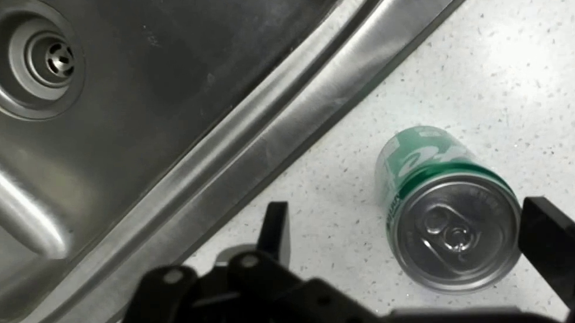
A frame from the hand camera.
**Question:** Is the breadth of the can smaller than 0.08 meters? True or false?
**Answer:** True

